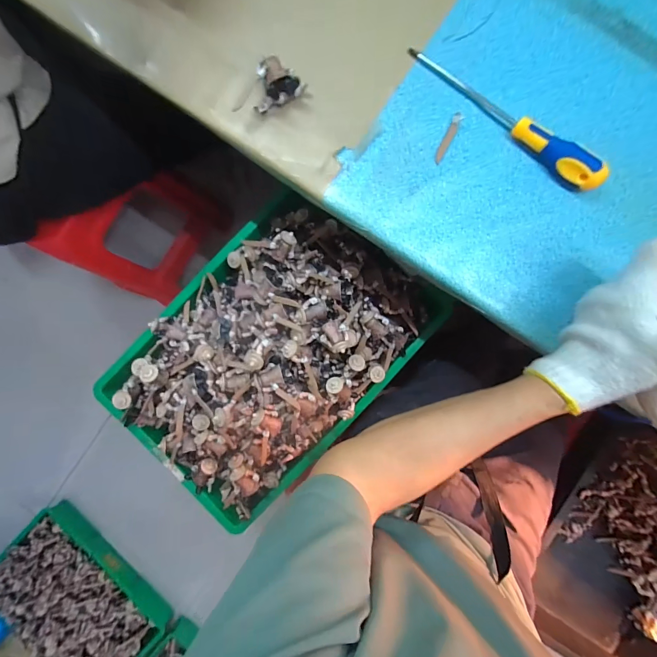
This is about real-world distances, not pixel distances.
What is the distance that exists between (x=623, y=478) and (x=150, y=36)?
38.08 inches

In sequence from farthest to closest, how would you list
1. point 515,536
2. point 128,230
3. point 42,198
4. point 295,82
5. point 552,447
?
point 128,230 → point 42,198 → point 552,447 → point 515,536 → point 295,82

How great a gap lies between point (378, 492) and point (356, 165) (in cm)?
34.8

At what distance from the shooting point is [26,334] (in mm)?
1253

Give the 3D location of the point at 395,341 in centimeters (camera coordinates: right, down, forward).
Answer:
(11.4, 2.3, 56.0)

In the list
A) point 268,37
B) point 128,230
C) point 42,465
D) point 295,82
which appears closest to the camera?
point 295,82

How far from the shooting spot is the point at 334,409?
0.549 meters

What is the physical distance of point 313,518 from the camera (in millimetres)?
245

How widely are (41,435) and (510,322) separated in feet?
5.619

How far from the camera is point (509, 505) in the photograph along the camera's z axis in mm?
486

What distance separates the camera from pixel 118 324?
4.744ft

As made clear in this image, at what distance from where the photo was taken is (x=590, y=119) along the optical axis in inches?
14.37

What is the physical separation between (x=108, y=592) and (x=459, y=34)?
1.546m

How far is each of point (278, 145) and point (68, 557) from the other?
52.98 inches

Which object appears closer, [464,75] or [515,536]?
[464,75]

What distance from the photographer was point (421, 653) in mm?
192

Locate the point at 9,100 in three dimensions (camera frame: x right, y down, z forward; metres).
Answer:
(-0.459, -0.327, 0.473)

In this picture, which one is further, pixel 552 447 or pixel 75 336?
pixel 75 336

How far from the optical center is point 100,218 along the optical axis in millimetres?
735

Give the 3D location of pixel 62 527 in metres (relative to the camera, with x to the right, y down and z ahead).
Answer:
(-0.845, 0.633, 1.046)

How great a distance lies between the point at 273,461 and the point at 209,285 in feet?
1.072

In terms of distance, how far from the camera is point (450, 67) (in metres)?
0.371

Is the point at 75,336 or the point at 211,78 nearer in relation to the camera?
the point at 211,78
